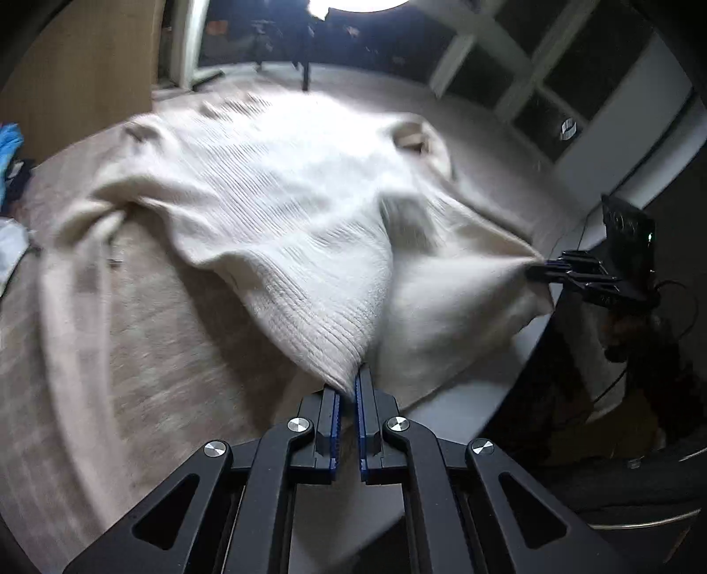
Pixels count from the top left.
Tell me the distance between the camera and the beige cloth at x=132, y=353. Depth: 14.6 cm.
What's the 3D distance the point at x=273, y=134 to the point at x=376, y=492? Estimated: 40.2 cm.
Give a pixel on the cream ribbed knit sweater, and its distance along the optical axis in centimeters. x=283, y=198, 24.4 cm
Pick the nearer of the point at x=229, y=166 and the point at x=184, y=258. The point at x=184, y=258 is in front.
